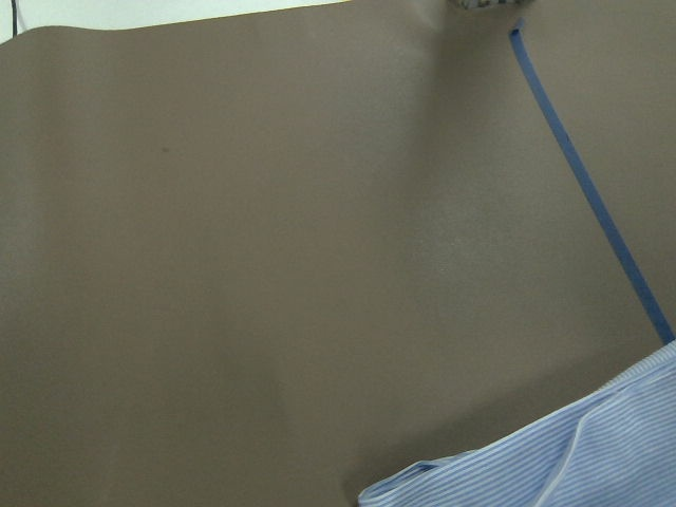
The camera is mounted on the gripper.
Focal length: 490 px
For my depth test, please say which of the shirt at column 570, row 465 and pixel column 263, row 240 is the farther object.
Pixel column 263, row 240
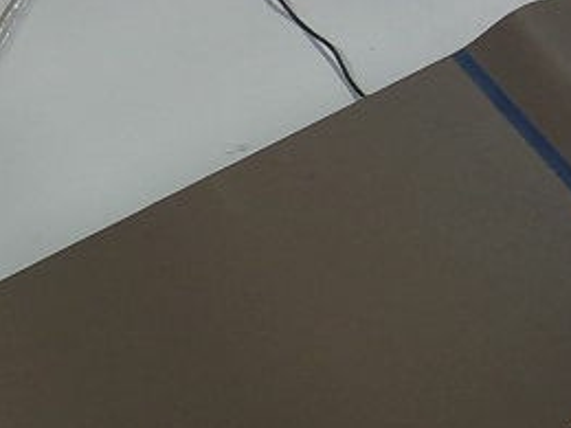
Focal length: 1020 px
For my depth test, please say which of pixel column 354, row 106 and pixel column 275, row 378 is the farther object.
Pixel column 354, row 106
